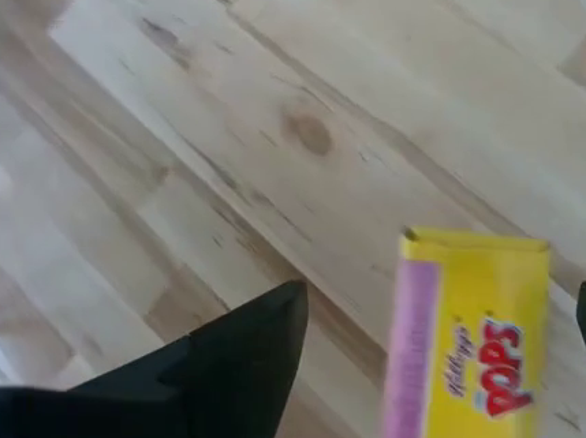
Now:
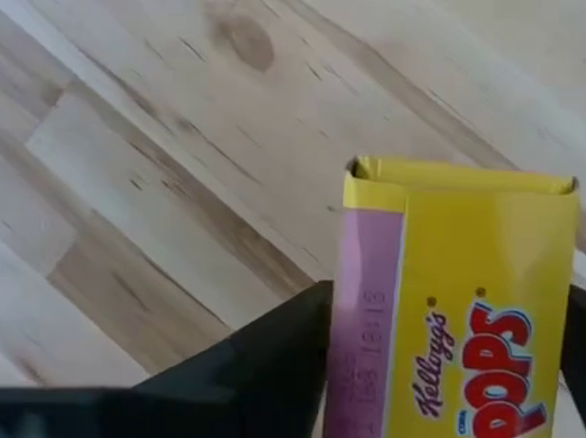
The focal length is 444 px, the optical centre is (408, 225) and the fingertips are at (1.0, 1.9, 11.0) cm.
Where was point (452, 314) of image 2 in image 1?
[471, 327]
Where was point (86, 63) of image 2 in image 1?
[188, 149]
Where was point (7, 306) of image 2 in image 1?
[111, 341]
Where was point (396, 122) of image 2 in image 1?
[426, 196]
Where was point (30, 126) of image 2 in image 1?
[142, 197]
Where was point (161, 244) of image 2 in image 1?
[233, 291]
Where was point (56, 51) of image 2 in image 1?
[166, 140]
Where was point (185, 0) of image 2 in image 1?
[264, 103]
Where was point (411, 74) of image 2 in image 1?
[439, 159]
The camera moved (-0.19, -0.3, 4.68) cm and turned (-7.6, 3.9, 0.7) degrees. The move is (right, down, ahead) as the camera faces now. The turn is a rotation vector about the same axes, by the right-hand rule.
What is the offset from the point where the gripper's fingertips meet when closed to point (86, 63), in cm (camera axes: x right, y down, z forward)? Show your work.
Same point in image 1: (188, 149)
Lens distortion: small
With the camera's turn undone = (188, 149) rotated by (7.6, -3.9, -0.7) degrees = (139, 86)
Shift in x = 139 − 86 = 53 px
Pixels from centre = 139 − 408 = -269 px
Depth = (focal length × move right − pixels from centre × move ahead) / shift = (444 × (-0.19) − (-269) × 4.68) / 53 = (-84.36 − (-1258.92)) / 53 = 1174.56 / 53 = 22.2 cm
Right of the camera ≈ -16.3 cm
Down from the camera ≈ -8.3 cm
Offset = (right, down, depth) − fingertips = (-16.3, -8.3, 22.2) − (1.0, 1.9, 11.0) = (-17.3, -10.2, 11.2) cm
Is that point where the fingertips would close? no
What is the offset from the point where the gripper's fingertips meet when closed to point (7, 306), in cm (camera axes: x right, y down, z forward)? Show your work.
Same point in image 1: (111, 341)
Lens distortion: small
With the camera's turn undone = (111, 341) rotated by (7.6, -3.9, -0.7) degrees = (75, 288)
Shift in x = 75 − 7 = 68 px
Pixels from centre = 75 − 408 = -333 px
Depth = (focal length × move right − pixels from centre × move ahead) / shift = (444 × (-0.19) − (-333) × 4.68) / 68 = (-84.36 − (-1558.44)) / 68 = 1474.08 / 68 = 21.7 cm
Right of the camera ≈ -19.9 cm
Down from the camera ≈ 4.0 cm
Offset = (right, down, depth) − fingertips = (-19.9, 4.0, 21.7) − (1.0, 1.9, 11.0) = (-20.9, 2.1, 10.7) cm
Is that point where the fingertips would close? no
